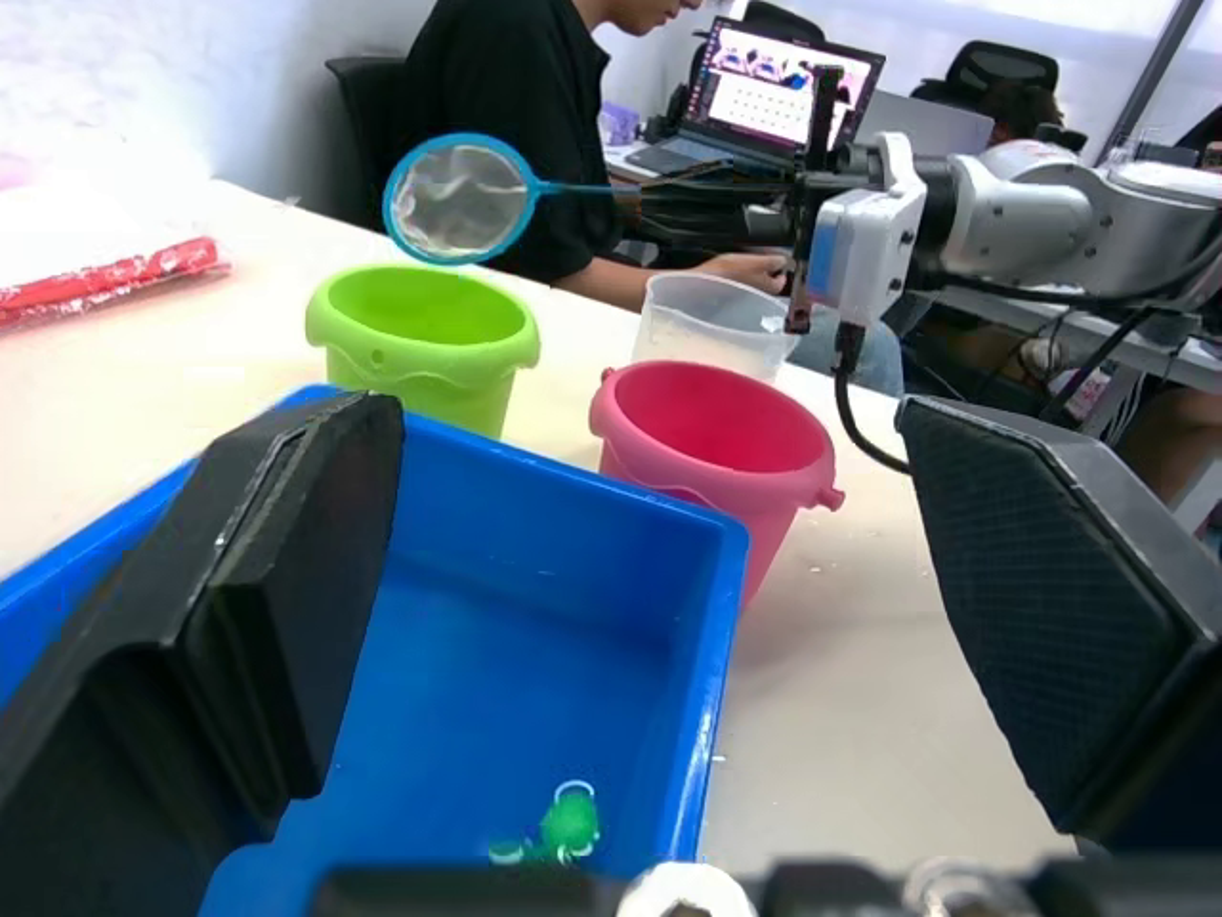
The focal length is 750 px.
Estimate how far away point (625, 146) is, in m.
1.468
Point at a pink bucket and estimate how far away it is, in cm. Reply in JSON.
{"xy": [690, 430], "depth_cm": 37.1}
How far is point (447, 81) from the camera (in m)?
0.907
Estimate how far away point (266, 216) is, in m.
0.717
